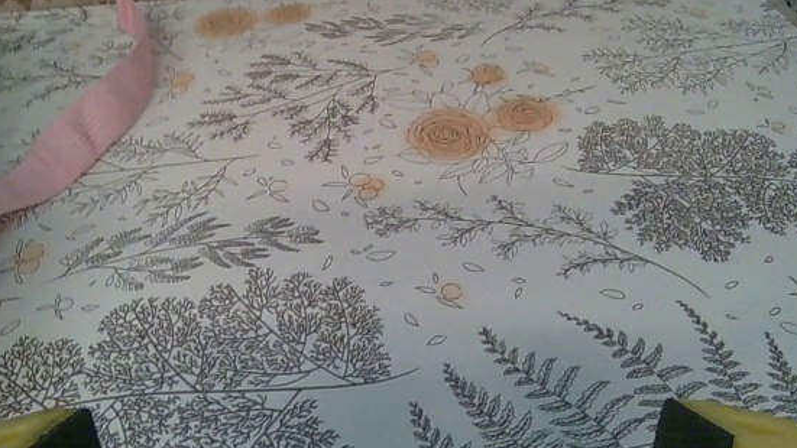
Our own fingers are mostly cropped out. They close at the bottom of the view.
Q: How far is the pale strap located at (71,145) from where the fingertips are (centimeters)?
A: I'd put it at 24 centimeters.
